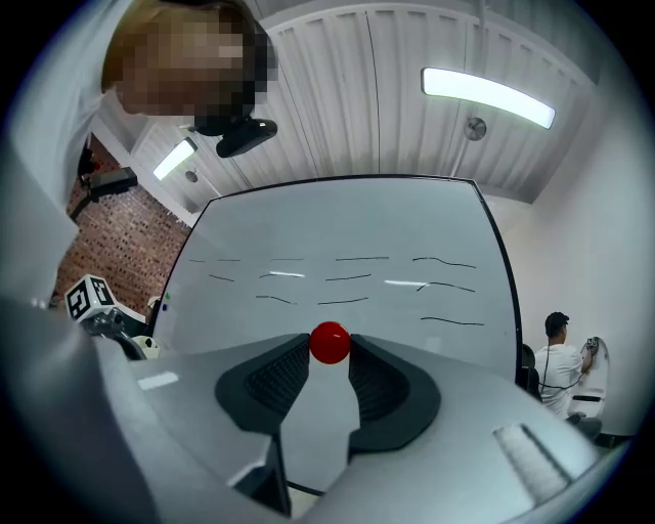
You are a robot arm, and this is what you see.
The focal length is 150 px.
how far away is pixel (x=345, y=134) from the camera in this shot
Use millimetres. 1308
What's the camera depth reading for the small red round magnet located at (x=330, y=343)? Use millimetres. 98
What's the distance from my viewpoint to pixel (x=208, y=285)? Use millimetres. 447
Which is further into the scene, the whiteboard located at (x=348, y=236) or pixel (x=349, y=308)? whiteboard located at (x=348, y=236)
